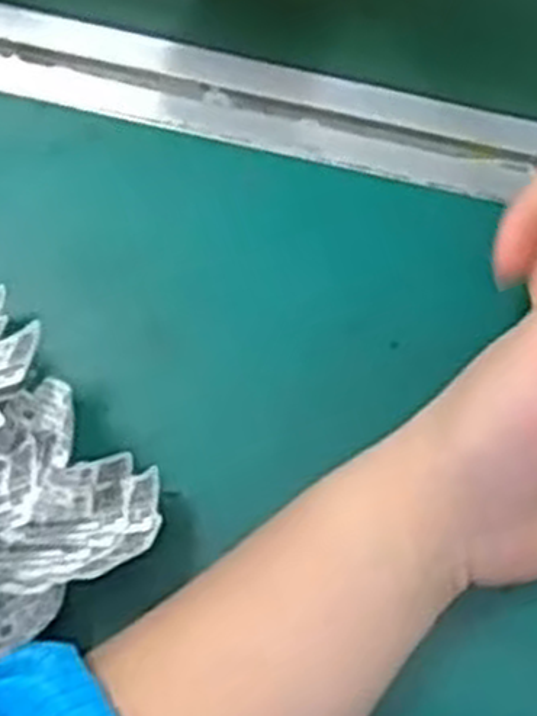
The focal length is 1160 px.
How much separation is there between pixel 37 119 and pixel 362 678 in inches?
9.94

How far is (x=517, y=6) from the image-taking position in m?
0.490

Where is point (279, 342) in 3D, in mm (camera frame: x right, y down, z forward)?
(4, -7, 445)

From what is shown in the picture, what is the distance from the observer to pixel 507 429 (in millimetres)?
362

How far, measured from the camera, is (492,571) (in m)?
0.384

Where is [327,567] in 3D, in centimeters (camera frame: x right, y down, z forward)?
(1.8, 6.2, 36.7)

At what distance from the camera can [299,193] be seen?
0.457 m

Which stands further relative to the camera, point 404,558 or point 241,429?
point 241,429

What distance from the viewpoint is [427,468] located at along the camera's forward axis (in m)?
0.367

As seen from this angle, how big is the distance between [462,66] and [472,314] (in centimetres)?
11.8

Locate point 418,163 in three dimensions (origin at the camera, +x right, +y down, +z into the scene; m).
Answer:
(0.061, -0.079, 0.461)

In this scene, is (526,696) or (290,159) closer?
(526,696)

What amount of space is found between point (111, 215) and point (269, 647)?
181 mm

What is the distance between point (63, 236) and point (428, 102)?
0.529ft

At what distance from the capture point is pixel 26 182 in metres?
0.464

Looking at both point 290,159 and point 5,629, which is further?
point 290,159

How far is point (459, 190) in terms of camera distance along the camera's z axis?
455 mm

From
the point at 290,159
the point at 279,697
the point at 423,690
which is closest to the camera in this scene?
the point at 279,697

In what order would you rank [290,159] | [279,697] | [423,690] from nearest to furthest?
[279,697], [423,690], [290,159]

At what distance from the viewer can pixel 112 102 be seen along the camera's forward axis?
476mm

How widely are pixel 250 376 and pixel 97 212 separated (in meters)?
0.090

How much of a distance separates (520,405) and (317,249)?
0.123m

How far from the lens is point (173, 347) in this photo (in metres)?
0.443
